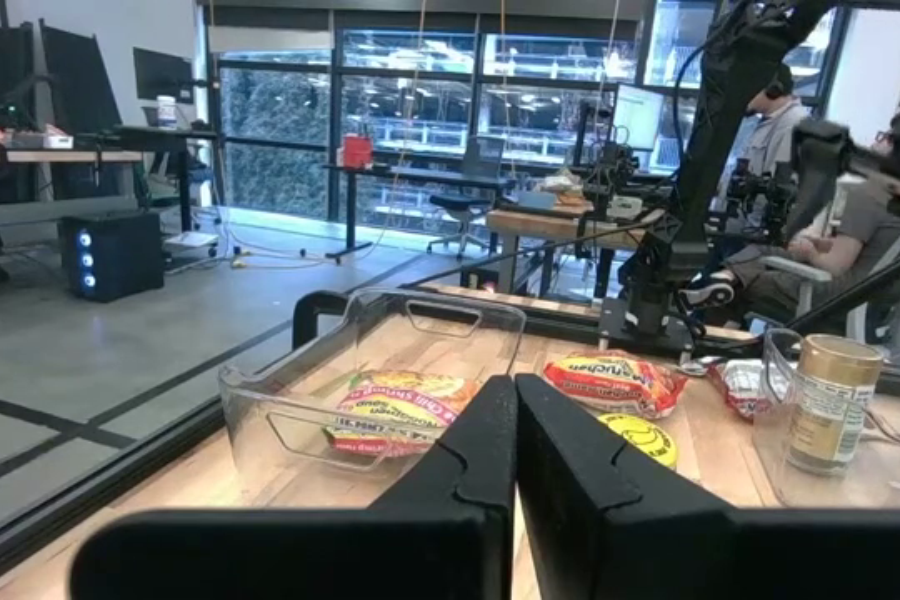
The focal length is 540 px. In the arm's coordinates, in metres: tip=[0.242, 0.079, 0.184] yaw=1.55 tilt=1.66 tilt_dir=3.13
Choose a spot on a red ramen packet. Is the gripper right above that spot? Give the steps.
Red ramen packet: pixel (609, 380)
Going straight down, the gripper lands: below the image
Error right in the image ≈ 0.139 m
Error up in the image ≈ 0.396 m
Image right, in the arm's axes = (cos(yaw), sin(yaw)) = (cos(1.55), sin(1.55)) = (0.021, 1.000)
Image up, in the arm's axes = (-sin(yaw), cos(yaw)) = (-1.000, 0.021)
Move = error right · image right + error up · image up = 0.139 · (0.021, 1.000) + 0.396 · (-1.000, 0.021) = (-0.393, 0.147) m
New position = tip + move = (0.242, 0.079) + (-0.393, 0.147) = (-0.151, 0.226) m
Length of the move = √((-0.393)² + 0.147²) = 0.420 m
Lined up (within 0.02 m)? 0.420 ≥ 0.02, so no
